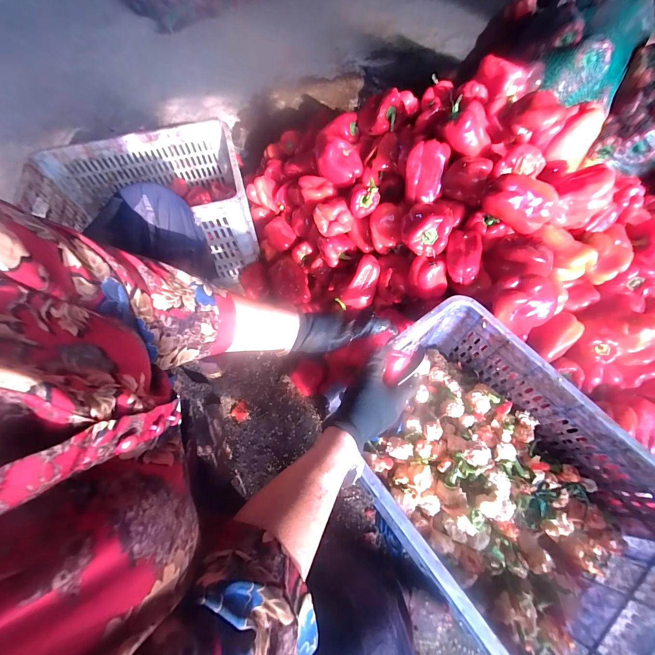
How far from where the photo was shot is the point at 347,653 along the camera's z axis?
8.64 inches

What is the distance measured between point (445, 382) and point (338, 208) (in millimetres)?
447

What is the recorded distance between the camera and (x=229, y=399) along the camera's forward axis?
29.43 inches

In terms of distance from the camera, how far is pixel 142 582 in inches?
6.15

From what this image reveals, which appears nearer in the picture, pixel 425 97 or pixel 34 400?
pixel 34 400

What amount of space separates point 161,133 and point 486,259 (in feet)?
2.875

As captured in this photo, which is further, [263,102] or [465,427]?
[263,102]

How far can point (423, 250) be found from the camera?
57.3 centimetres

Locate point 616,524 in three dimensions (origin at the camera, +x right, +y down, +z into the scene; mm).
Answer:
(526, 359, 535)

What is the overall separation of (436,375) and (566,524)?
0.329 metres

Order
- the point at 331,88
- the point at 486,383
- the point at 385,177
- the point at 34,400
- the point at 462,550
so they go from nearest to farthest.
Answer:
the point at 34,400
the point at 462,550
the point at 486,383
the point at 385,177
the point at 331,88

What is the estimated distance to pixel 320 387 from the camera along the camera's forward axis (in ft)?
2.234

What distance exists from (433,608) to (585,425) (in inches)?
16.73

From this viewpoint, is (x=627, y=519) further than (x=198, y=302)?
Yes

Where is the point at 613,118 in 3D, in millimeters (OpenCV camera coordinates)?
(778, -568, 800)

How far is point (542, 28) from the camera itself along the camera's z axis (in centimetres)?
82.8

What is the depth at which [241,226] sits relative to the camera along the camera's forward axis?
73.3 centimetres

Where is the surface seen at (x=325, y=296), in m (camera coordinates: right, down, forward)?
(-0.006, -0.083, 0.784)

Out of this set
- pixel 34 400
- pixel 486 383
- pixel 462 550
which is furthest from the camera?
pixel 486 383

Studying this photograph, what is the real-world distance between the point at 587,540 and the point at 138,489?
750 mm

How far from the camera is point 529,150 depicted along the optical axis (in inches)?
22.00

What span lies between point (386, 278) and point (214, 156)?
64.2cm

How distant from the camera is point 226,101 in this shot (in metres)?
1.370
